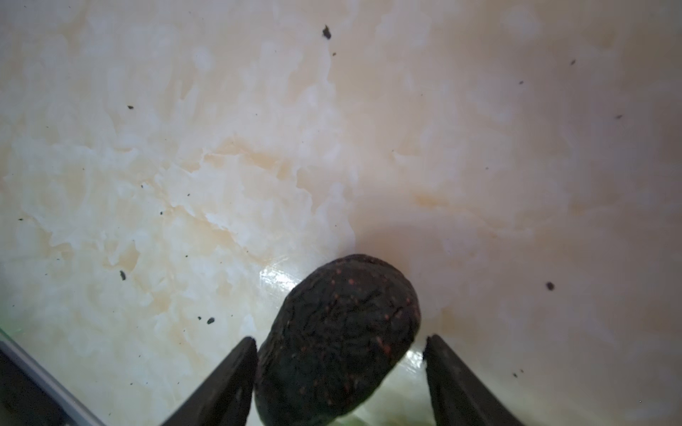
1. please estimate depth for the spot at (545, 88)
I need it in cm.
approximately 10.7 centimeters
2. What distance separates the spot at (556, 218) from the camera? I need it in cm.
approximately 10.7 centimeters
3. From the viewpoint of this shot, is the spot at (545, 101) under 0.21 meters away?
yes
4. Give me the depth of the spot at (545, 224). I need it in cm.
approximately 10.8 centimeters
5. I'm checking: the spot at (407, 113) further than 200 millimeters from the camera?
no
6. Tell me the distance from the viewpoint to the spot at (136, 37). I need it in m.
approximately 0.160 meters
